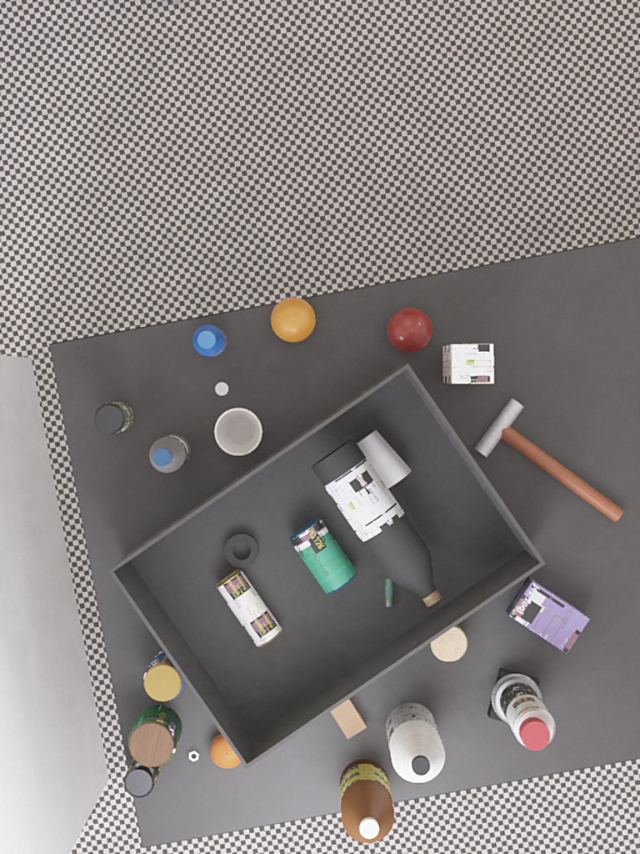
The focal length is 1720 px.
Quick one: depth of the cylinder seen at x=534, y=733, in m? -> 2.70
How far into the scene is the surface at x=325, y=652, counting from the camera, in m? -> 3.05
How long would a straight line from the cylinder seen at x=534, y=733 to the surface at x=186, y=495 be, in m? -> 0.76
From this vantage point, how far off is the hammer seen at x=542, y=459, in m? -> 3.02
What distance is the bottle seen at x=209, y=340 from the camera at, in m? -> 2.89
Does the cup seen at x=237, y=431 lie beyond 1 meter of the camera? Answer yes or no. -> Yes
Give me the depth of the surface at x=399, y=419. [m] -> 3.04
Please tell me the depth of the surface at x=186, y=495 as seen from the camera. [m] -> 3.05
